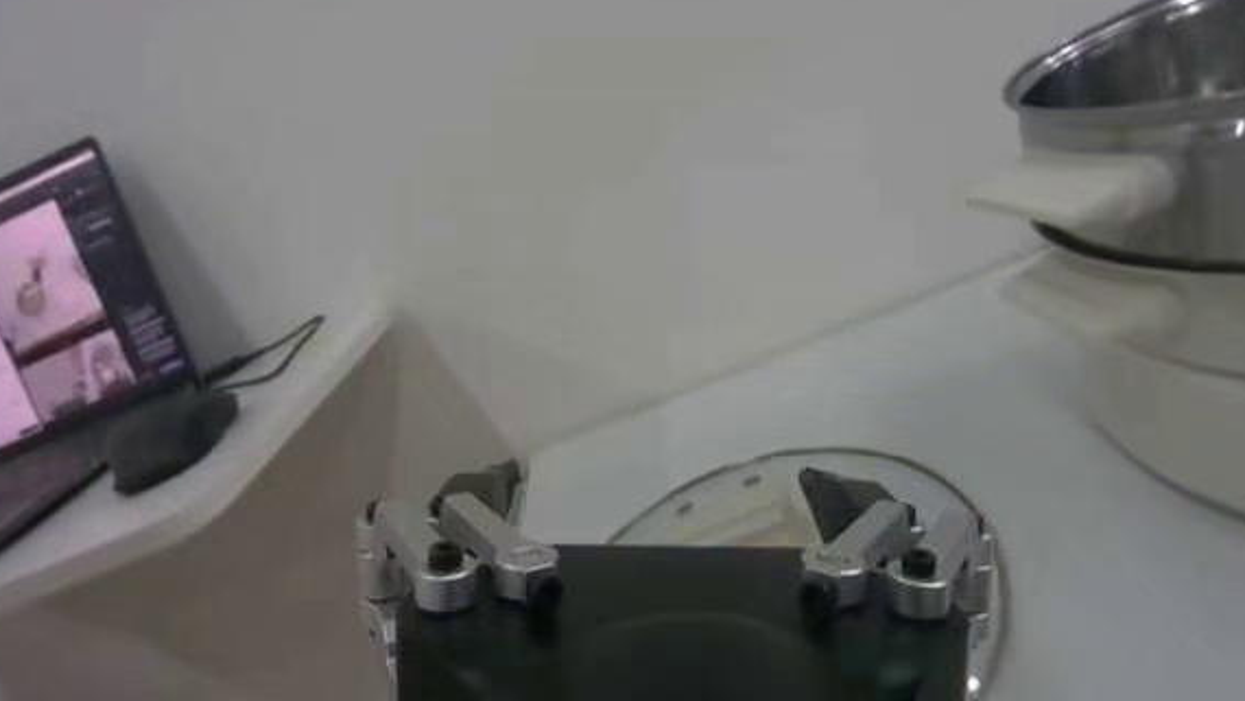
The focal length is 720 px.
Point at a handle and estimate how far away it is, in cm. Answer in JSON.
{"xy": [1075, 191], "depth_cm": 30.0}
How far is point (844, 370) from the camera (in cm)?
63.4
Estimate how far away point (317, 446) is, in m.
0.750
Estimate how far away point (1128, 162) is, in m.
0.292
